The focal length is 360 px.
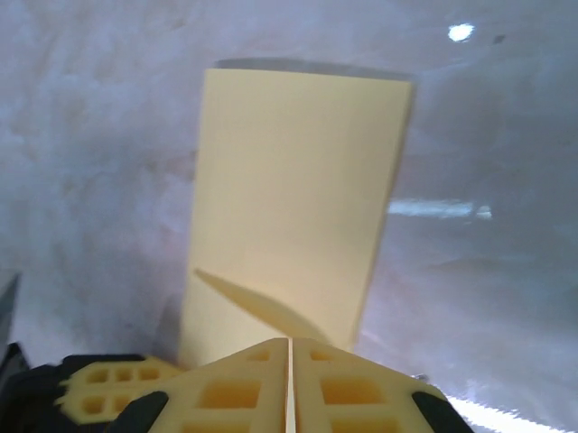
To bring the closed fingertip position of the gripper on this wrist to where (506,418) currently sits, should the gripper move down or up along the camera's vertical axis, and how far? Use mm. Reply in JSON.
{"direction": "down", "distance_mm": 30}

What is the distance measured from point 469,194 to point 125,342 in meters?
0.214

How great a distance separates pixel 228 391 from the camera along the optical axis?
72 mm

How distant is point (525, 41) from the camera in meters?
0.105

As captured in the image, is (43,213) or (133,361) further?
(43,213)

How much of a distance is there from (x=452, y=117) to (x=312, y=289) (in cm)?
8.4

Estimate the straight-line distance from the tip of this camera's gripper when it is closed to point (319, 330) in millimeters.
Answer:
58

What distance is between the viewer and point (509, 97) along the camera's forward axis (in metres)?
0.108

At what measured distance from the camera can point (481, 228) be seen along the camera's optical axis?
0.377ft

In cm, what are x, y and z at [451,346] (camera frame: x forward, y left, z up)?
(12.2, -5.6, -4.4)

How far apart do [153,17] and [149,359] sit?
0.184 m

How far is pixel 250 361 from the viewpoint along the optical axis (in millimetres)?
76

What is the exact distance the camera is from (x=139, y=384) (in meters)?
0.171

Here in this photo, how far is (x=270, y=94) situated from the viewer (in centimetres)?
15.3

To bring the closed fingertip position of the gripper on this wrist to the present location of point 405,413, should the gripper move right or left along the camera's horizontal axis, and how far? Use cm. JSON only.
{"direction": "right", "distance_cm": 1.8}

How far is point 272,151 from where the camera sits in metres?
0.154

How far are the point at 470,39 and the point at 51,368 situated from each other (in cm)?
22.6

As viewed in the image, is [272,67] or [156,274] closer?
[272,67]

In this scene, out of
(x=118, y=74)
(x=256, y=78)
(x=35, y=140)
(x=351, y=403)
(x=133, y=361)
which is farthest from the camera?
(x=35, y=140)

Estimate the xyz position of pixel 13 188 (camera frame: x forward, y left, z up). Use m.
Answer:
(0.290, 0.228, 0.026)

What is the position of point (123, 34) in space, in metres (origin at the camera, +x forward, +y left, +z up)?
(0.202, 0.095, 0.107)

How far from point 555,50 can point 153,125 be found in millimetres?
177

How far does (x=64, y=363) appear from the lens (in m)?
0.177

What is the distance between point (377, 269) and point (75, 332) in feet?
0.766

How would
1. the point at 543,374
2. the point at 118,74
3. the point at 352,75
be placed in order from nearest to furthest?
1. the point at 543,374
2. the point at 352,75
3. the point at 118,74

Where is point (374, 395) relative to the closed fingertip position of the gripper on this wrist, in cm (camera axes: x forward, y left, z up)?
(-2.5, -1.6, 0.1)

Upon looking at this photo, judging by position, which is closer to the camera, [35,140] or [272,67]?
[272,67]
